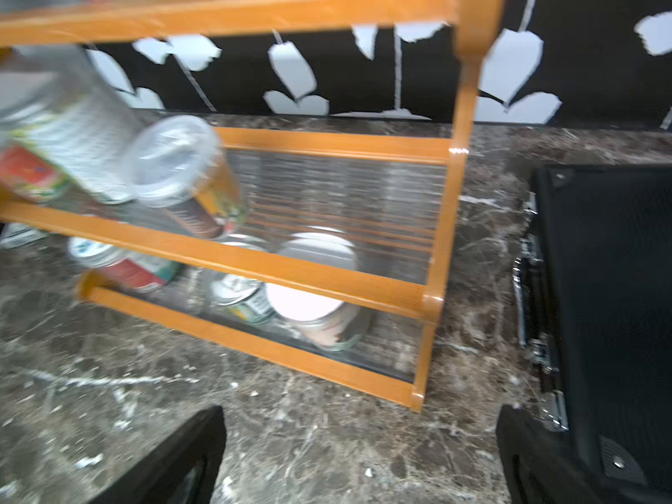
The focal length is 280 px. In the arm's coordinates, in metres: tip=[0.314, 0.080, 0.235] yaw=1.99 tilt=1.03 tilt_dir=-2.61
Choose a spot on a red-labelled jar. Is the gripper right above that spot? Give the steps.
Red-labelled jar: pixel (31, 184)
Where the gripper would land: (399, 438)
Gap right in the image ~ -0.346 m
Gap up in the image ~ 0.199 m
Image right, in the arm's axes = (cos(yaw), sin(yaw)) = (cos(1.99), sin(1.99)) = (-0.407, 0.913)
Image up, in the arm's axes = (-sin(yaw), cos(yaw)) = (-0.913, -0.407)
Move = gap right * image right + gap up * image up = -0.346 * (-0.407, 0.913) + 0.199 * (-0.913, -0.407) = (-0.041, -0.397) m
New position = tip + move = (0.314, 0.080) + (-0.041, -0.397) = (0.273, -0.317) m
Distance to move = sqrt((-0.041)**2 + (-0.397)**2) = 0.399 m
Lined up (within 0.02 m)? 0.399 >= 0.02, so no
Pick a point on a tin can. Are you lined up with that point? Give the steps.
Tin can: pixel (140, 271)
Where the gripper would land: (399, 438)
Gap right in the image ~ -0.317 m
Gap up in the image ~ 0.169 m
Image right, in the arm's axes = (cos(yaw), sin(yaw)) = (cos(1.99), sin(1.99)) = (-0.407, 0.913)
Image up, in the arm's axes = (-sin(yaw), cos(yaw)) = (-0.913, -0.407)
Move = gap right * image right + gap up * image up = -0.317 * (-0.407, 0.913) + 0.169 * (-0.913, -0.407) = (-0.025, -0.358) m
New position = tip + move = (0.314, 0.080) + (-0.025, -0.358) = (0.289, -0.278) m
Distance to move = sqrt((-0.025)**2 + (-0.358)**2) = 0.359 m
Lined up (within 0.02 m)? 0.359 >= 0.02, so no
